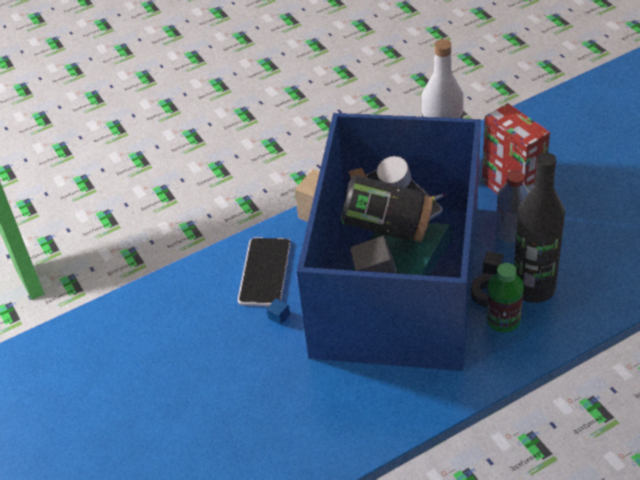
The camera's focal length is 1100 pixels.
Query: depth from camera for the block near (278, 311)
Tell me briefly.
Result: 1.89 m from the camera.
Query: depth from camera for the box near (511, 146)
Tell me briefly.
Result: 1.97 m from the camera.
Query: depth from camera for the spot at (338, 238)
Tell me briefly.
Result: 2.03 m from the camera.
